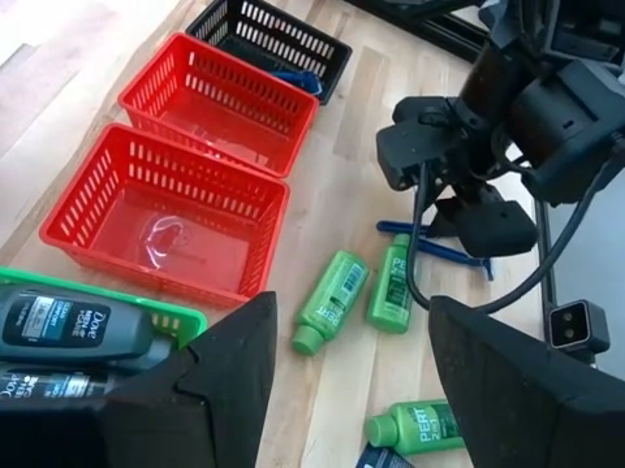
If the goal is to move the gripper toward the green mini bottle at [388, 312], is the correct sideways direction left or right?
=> right
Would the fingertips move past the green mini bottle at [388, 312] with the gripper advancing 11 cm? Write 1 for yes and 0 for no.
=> 0
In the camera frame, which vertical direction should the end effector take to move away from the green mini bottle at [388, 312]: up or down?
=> up
